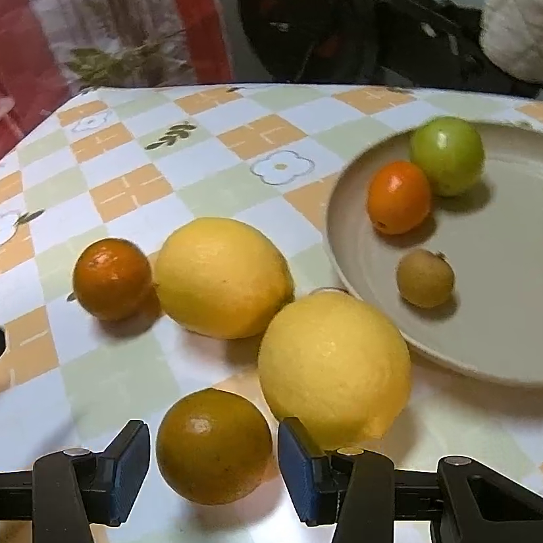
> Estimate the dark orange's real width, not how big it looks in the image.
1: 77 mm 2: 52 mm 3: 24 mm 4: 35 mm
4
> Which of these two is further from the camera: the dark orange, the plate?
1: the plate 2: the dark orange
1
